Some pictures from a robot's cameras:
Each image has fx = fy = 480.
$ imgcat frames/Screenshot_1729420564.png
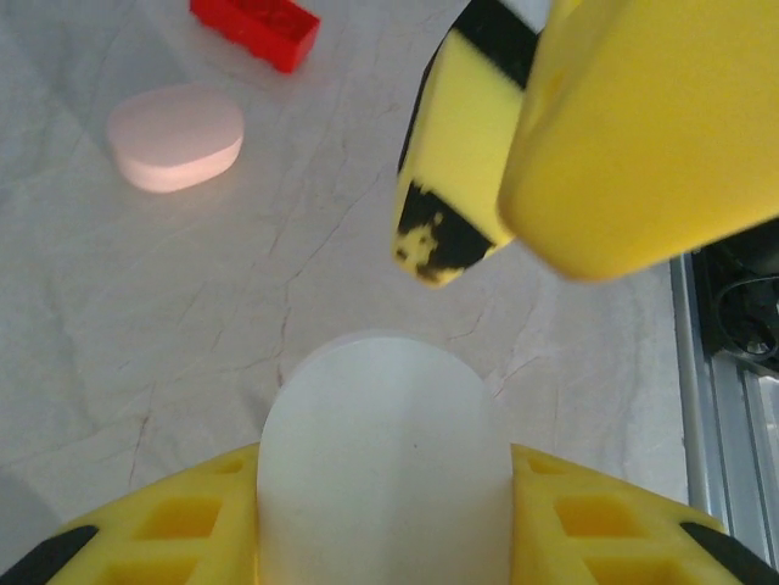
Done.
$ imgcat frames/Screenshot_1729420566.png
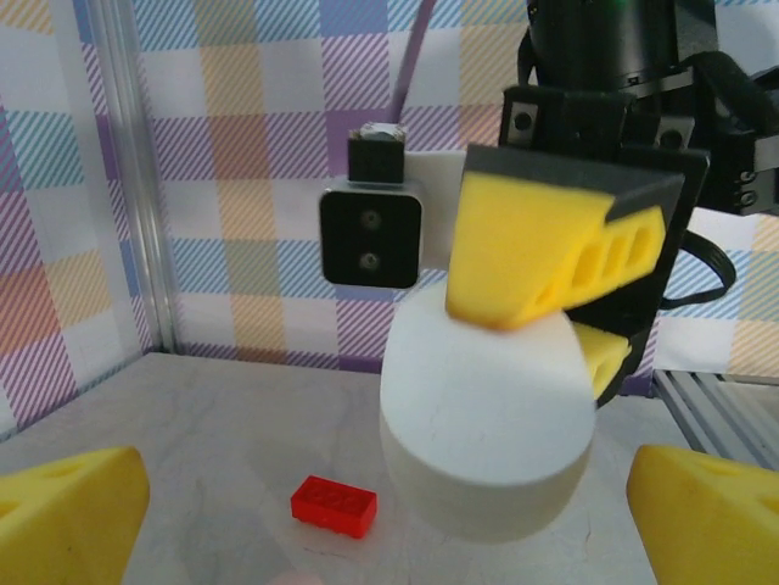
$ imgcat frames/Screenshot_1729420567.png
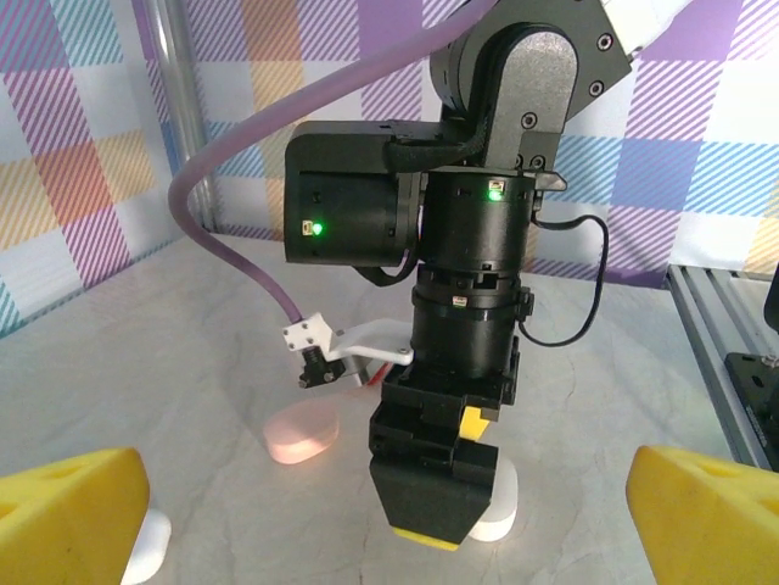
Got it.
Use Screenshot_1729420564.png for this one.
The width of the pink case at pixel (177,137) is 60 mm.
